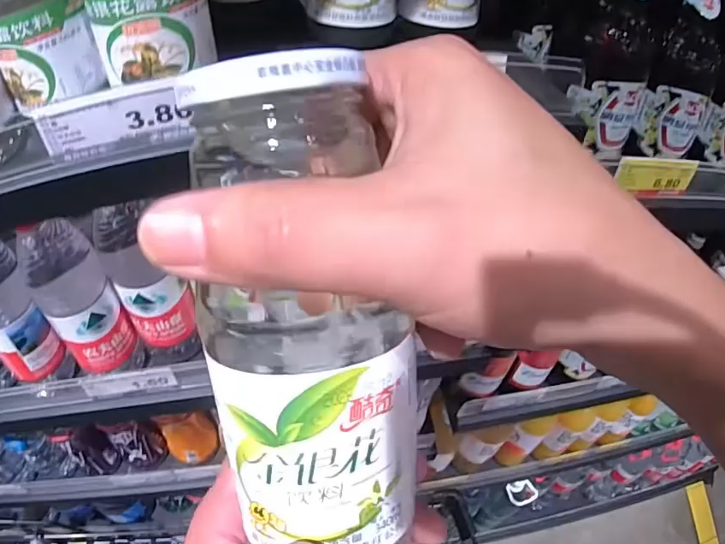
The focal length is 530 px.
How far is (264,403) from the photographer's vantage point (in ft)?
0.423

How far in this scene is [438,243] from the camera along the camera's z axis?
105mm

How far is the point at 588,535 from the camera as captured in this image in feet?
4.778

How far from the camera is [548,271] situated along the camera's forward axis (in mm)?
107

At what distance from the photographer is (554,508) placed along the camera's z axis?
4.283ft

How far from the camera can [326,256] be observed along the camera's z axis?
0.338 feet

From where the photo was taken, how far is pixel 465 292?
108 mm

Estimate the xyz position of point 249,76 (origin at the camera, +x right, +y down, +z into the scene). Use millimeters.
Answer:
(-22, -43, 107)

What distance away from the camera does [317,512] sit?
137 millimetres

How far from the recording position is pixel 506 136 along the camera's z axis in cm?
11.5
